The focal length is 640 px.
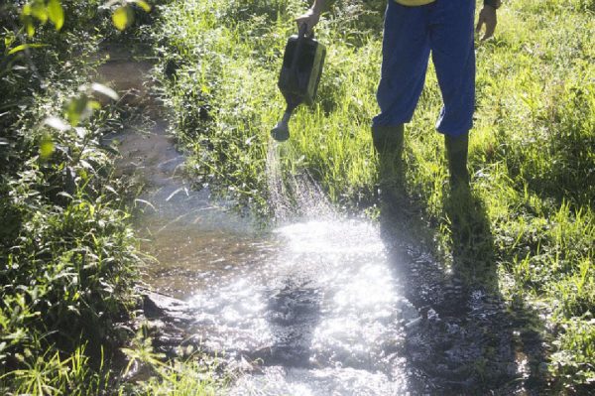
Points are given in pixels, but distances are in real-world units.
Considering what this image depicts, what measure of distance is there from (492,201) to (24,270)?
2.57 m

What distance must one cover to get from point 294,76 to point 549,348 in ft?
6.72

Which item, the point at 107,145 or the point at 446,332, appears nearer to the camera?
the point at 446,332

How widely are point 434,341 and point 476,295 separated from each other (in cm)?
43

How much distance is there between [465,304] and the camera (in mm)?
3168

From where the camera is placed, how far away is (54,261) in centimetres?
298

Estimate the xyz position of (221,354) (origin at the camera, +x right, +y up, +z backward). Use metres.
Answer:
(-0.34, -0.71, -2.91)

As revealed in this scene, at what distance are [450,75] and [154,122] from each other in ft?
9.37

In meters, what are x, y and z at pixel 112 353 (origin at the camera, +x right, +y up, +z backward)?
(-0.84, -0.71, -2.90)

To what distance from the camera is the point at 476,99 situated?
5039 mm

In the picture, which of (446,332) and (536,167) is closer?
(446,332)

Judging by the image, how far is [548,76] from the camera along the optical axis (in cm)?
496

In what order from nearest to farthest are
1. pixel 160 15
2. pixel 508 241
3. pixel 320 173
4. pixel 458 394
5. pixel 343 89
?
pixel 458 394, pixel 508 241, pixel 320 173, pixel 343 89, pixel 160 15

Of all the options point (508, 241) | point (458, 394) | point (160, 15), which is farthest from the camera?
point (160, 15)

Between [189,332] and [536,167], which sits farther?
[536,167]

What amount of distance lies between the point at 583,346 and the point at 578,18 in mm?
4362

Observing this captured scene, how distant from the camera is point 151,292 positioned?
11.0ft

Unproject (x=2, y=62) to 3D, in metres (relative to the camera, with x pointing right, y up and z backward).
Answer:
(-1.72, 0.79, -3.73)

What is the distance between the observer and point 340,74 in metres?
5.38

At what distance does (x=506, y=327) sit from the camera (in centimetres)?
297

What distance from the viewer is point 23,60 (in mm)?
3994

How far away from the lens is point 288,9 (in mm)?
6273

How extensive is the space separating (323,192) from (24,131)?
186cm
